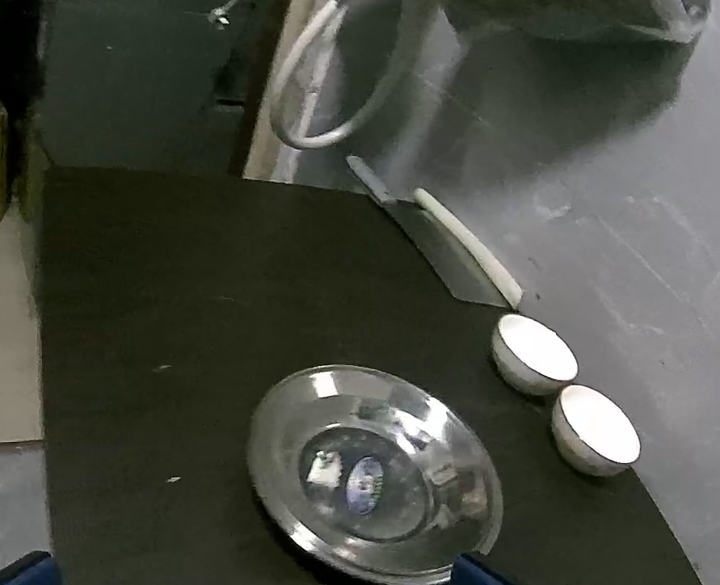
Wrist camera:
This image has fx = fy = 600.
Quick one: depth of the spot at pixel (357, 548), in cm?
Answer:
30.7 centimeters.
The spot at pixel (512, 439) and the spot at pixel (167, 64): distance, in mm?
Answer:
Around 999 millimeters, point to point.
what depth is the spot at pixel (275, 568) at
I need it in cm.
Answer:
Approximately 30.2 centimeters.
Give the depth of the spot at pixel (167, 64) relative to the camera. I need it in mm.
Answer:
Its depth is about 1114 millimeters.
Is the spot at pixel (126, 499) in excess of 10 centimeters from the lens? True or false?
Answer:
True.
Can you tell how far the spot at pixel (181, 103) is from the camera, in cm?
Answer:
Maybe 117.9 centimeters.
